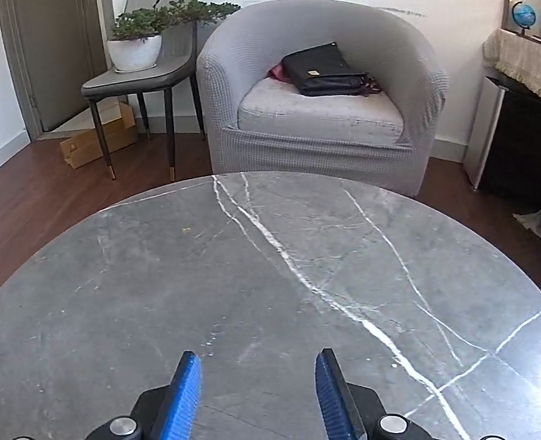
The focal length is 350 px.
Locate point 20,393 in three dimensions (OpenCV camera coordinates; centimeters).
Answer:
(-16.1, 10.6, 16.4)

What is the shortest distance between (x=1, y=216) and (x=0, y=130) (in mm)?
846

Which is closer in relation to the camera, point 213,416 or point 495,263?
point 213,416

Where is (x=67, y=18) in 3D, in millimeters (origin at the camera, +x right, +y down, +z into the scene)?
(-1416, -1519, 1933)

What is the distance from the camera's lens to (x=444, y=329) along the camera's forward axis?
8.24 inches

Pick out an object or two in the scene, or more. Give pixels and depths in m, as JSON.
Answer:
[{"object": "black bag", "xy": [321, 73], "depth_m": 1.094}]

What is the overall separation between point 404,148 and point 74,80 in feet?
7.728

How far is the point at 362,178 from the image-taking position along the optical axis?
1.048 meters

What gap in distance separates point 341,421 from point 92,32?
116.55 inches

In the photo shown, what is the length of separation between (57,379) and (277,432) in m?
0.141

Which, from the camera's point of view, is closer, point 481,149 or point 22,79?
point 481,149

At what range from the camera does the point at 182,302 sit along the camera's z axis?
0.230 m

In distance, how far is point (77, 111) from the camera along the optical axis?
7.554 ft

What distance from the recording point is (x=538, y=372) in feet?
0.568

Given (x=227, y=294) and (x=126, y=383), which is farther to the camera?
(x=227, y=294)

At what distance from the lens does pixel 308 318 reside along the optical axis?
0.220m

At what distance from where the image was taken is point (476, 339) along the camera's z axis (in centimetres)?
20.0

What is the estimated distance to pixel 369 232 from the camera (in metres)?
0.289
